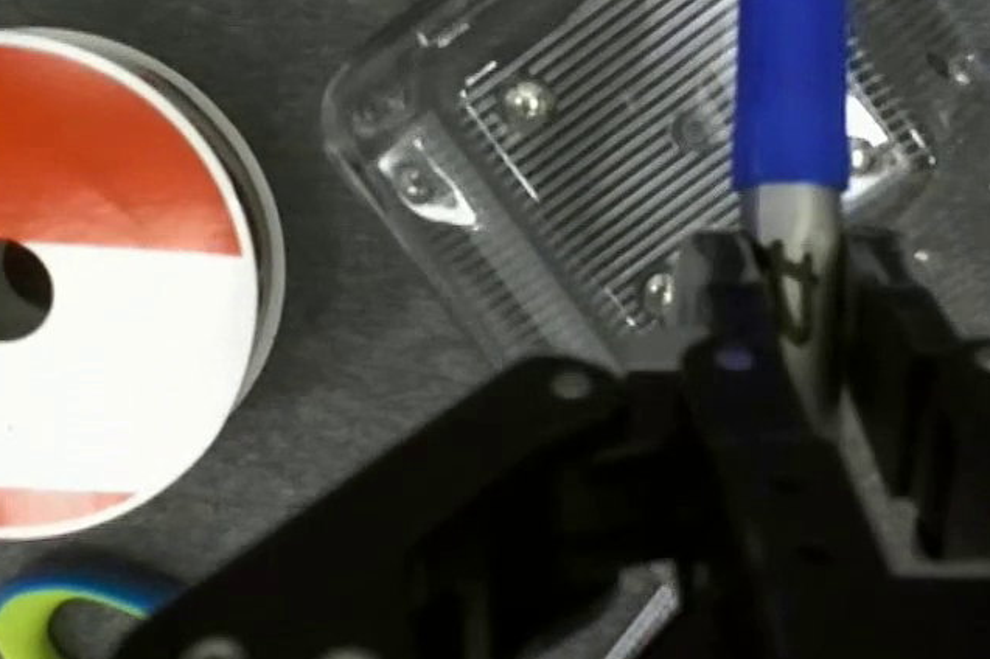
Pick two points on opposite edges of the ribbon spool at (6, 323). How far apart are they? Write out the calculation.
True size ≈ 9.9 cm
Edge pixels: (6, 30), (6, 540)
Size in pixels = 540 - 30 = 510 px
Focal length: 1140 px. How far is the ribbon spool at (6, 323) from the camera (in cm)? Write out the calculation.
Depth = focal length × true size / size in pixels = 1140 × 9.9 / 510 = 22.1 cm
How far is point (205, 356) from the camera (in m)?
0.219
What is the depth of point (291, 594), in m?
0.089
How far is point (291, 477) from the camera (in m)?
0.251
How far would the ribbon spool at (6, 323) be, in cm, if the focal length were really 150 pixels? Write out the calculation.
Depth = focal length × true size / size in pixels = 150 × 9.9 / 510 = 2.9 cm
